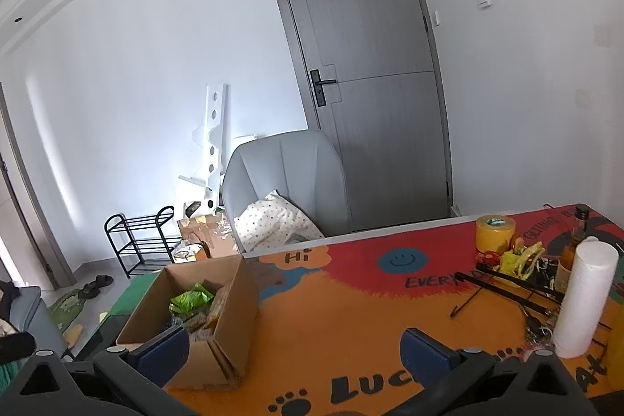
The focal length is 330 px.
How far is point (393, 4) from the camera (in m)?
1.520
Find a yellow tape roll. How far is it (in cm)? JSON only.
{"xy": [494, 231], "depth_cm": 51.0}
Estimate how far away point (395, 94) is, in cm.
180.5
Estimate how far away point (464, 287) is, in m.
0.484
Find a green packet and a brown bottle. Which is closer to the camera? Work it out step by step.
Green packet: at (198, 296), depth ≈ 52.1 cm
Brown bottle: at (578, 233), depth ≈ 34.5 cm
Compare the depths: 34.5 < 52.1
Answer: brown bottle
